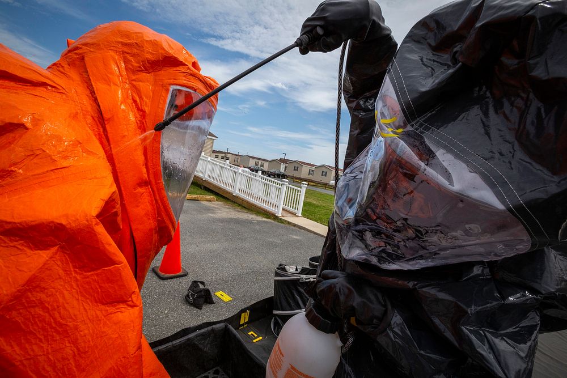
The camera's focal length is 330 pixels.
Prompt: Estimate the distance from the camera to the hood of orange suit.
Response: The hood of orange suit sits about 72.9 centimeters away.

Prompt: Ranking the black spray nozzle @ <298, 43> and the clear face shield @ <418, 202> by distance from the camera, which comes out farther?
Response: The black spray nozzle is deeper.

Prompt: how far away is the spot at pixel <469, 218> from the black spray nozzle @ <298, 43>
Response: Somewhere around 49.7 centimeters.

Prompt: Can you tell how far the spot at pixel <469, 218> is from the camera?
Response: Around 50.2 centimeters.

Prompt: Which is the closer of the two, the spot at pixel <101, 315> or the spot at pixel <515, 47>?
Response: The spot at pixel <515, 47> is nearer.

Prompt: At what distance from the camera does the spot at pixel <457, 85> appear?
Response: I'd say 50.0 centimeters.

